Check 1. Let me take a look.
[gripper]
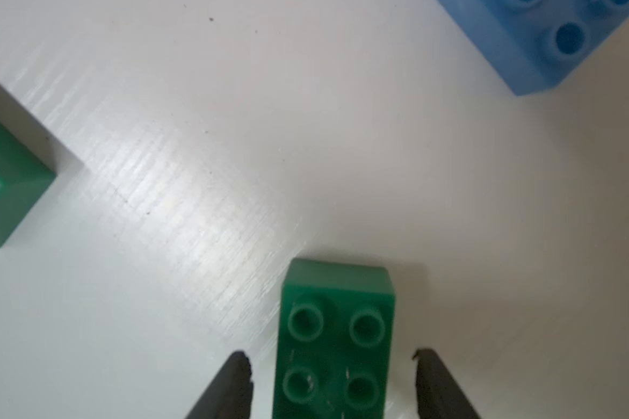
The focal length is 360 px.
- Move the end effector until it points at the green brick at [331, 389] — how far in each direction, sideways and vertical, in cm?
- 0.1 centimetres right, 0.3 centimetres down
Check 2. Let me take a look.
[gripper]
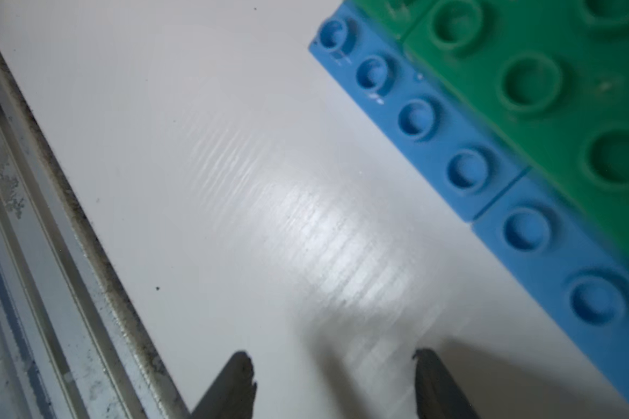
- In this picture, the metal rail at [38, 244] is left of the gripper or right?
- left
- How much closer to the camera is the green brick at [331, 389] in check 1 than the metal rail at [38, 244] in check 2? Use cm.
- 9.0 centimetres
